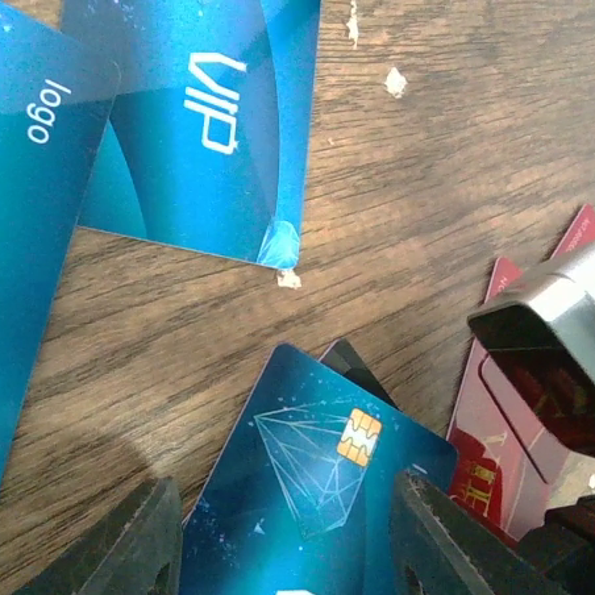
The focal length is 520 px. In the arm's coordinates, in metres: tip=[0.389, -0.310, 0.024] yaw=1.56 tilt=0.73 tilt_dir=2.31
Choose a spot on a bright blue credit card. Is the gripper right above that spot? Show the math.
Bright blue credit card: at (311, 454)
Where the gripper would land: (257, 494)
Offset right in the image ≈ 0.013 m
Offset up in the image ≈ 0.006 m
Image right, in the arm's axes = (cos(yaw), sin(yaw)) = (cos(1.56), sin(1.56)) = (0.011, 1.000)
Image up, in the arm's axes = (-sin(yaw), cos(yaw)) = (-1.000, 0.011)
Move = offset right * image right + offset up * image up = 0.013 * (0.011, 1.000) + 0.006 * (-1.000, 0.011) = (-0.006, 0.013) m
Target = tip + move = (0.389, -0.310) + (-0.006, 0.013) = (0.383, -0.297) m
Distance to move = sqrt((-0.006)^2 + 0.013^2) = 0.014 m
Lined up (within 0.02 m)? 0.014 < 0.02, so yes
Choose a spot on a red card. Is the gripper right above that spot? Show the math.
Red card: at (500, 448)
Where the gripper would land: (257, 494)
Offset right in the image ≈ 0.085 m
Offset up in the image ≈ -0.002 m
Image right, in the arm's axes = (cos(yaw), sin(yaw)) = (cos(1.56), sin(1.56)) = (0.011, 1.000)
Image up, in the arm's axes = (-sin(yaw), cos(yaw)) = (-1.000, 0.011)
Move = offset right * image right + offset up * image up = 0.085 * (0.011, 1.000) + (-0.002) * (-1.000, 0.011) = (0.003, 0.085) m
Target = tip + move = (0.389, -0.310) + (0.003, 0.085) = (0.392, -0.225) m
Distance to move = sqrt(0.003^2 + 0.085^2) = 0.085 m
Lined up (within 0.02 m)? 0.085 >= 0.02, so no
